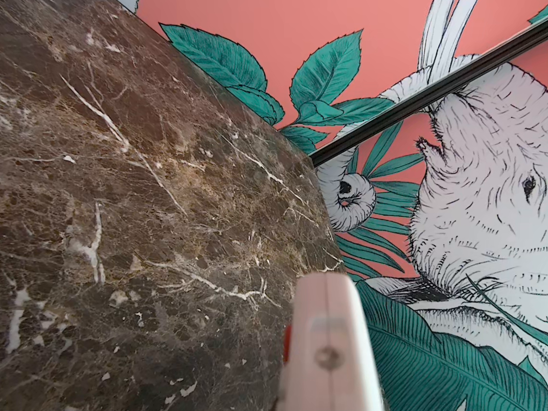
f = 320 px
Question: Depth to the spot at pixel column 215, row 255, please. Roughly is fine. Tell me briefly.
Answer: 43 cm.

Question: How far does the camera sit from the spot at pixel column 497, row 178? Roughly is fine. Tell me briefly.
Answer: 73 cm from the camera.

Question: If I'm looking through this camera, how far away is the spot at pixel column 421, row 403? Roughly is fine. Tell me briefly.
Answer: Maybe 72 cm.

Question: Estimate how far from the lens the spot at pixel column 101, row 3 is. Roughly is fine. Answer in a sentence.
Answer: It's about 45 cm away.

